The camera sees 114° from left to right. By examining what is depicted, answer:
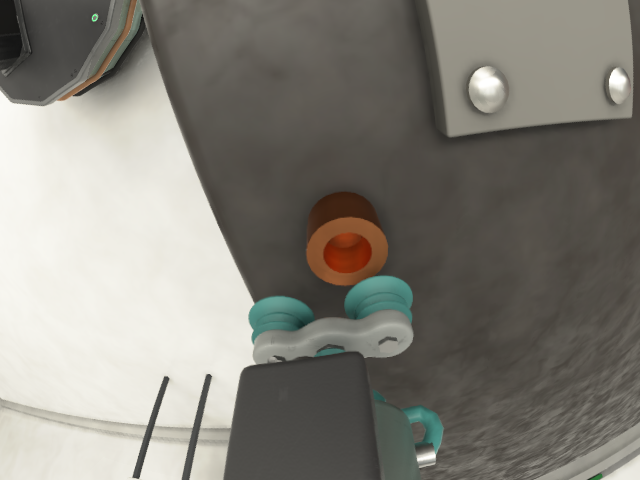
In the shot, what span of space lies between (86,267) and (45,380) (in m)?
1.656

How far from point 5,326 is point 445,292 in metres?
2.620

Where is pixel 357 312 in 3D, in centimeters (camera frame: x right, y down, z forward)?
(1.7, 3.2, 14.0)

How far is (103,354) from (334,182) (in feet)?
6.245

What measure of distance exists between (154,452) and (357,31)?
261.0 cm

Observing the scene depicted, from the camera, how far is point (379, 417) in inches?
3.18

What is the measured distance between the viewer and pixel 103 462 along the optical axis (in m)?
1.668

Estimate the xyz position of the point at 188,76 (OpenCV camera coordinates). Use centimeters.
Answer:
(-6.5, -8.1, 13.5)

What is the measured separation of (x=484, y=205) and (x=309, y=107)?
0.116 m

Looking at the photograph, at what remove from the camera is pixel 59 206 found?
0.975 meters

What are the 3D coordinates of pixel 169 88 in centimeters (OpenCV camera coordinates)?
(-7.8, -7.8, 14.0)

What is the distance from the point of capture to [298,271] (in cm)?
19.8

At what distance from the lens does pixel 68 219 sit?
1007mm

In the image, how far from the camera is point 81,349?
144.3cm

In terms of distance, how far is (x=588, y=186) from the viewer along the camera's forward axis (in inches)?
6.57

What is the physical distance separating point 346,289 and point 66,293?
1.626 metres

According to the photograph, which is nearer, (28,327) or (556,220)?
(556,220)

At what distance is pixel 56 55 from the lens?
0.494 meters

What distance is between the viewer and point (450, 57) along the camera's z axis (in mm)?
117

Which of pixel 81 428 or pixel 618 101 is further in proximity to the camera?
pixel 81 428

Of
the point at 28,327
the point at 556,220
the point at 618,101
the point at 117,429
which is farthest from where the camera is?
the point at 117,429

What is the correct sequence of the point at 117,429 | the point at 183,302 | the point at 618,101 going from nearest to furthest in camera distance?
1. the point at 618,101
2. the point at 183,302
3. the point at 117,429

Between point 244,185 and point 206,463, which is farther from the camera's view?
point 206,463
